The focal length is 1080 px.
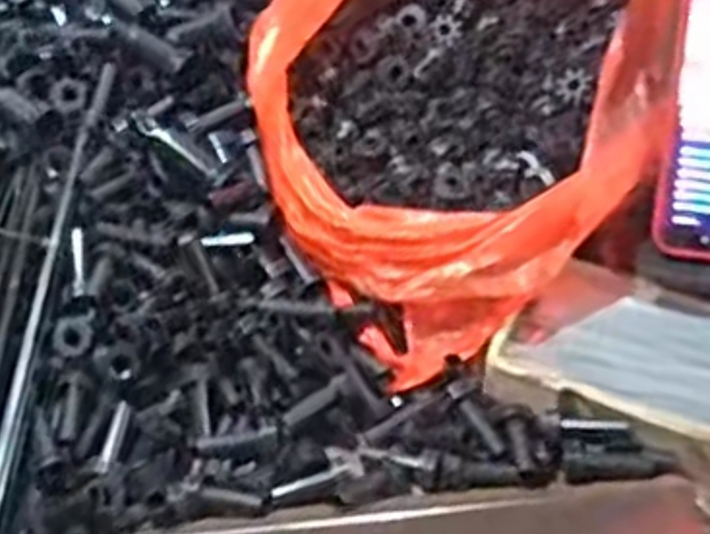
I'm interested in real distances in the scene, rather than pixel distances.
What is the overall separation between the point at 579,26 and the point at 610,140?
9.5 centimetres

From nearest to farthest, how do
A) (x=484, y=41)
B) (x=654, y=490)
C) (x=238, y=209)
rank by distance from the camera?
(x=654, y=490), (x=238, y=209), (x=484, y=41)

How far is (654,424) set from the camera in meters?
0.518

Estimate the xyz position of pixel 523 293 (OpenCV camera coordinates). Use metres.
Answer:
(0.080, 0.012, 0.536)

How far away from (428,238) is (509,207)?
0.051m

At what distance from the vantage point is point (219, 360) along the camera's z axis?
54.3 centimetres

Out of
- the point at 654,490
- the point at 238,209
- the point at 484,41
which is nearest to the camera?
the point at 654,490

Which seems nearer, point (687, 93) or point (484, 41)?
point (687, 93)

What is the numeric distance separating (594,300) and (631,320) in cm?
2.5

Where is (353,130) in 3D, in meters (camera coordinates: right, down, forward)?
(-0.001, -0.077, 0.614)

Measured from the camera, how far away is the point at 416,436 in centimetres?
54.0

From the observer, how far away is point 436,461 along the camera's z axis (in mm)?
521

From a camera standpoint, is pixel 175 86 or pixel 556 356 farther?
pixel 175 86

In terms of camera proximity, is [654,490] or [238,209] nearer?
[654,490]

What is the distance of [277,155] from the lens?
0.574 m

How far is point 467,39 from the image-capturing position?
0.635m

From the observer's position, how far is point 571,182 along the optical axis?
1.789 feet

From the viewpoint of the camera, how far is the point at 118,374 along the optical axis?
0.526 metres

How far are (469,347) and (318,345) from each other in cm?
7.5

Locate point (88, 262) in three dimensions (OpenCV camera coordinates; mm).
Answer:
(-137, -2, 546)

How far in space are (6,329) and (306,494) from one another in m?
0.164

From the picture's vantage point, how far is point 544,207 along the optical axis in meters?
0.540

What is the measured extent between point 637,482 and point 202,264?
23.0cm
